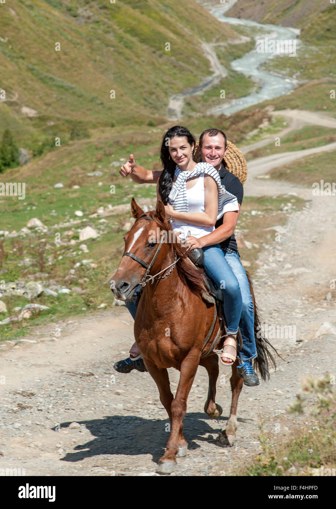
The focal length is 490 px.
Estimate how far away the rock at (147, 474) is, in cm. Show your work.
Edge pixels: (137, 474), (159, 474)
True span: about 21.7 cm
Apparent span = 159 - 137 = 22 px
Depth = focal length * true span / apparent span = 490 * 21.7 / 22 = 483.3 cm
